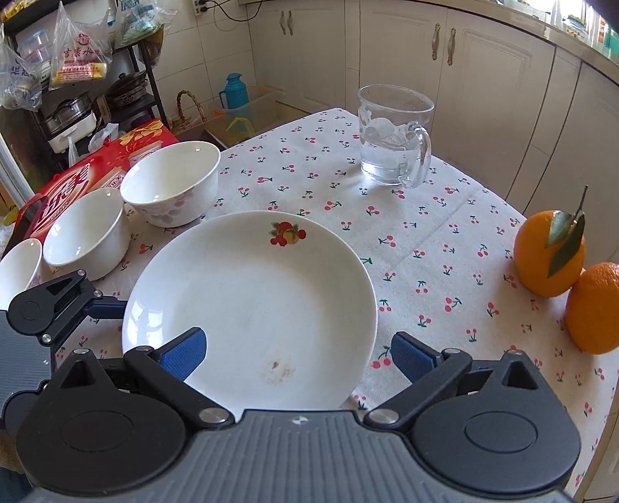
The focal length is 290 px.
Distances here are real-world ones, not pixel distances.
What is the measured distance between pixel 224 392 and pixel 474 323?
198 mm

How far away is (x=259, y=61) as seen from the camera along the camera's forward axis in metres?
1.427

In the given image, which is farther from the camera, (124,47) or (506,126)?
(124,47)

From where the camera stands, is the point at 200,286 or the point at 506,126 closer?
the point at 200,286

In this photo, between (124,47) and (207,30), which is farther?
(207,30)

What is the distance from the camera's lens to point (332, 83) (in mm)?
1150

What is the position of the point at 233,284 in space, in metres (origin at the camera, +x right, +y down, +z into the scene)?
(-0.056, 0.015, 0.236)

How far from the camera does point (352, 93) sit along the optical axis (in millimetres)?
1110

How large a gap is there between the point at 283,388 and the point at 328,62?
4.465 ft

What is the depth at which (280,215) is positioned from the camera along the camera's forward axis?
0.234 m

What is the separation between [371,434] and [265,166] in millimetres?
327

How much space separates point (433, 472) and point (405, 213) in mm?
265

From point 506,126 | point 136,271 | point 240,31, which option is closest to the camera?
point 136,271

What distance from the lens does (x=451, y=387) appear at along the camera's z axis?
0.072 meters

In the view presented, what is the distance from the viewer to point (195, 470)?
37mm

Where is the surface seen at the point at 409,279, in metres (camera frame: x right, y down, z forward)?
(0.091, 0.011, 0.228)

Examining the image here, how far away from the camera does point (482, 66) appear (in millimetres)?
599

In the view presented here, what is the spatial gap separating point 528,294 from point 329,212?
216 millimetres

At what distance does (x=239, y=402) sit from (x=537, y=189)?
103.4 cm

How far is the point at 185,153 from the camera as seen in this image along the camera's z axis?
0.290m

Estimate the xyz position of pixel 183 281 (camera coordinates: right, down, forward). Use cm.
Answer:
(-9.7, 1.2, 22.6)

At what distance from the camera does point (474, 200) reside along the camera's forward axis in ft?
0.928

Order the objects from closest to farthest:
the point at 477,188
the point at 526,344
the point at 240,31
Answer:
the point at 526,344 → the point at 477,188 → the point at 240,31
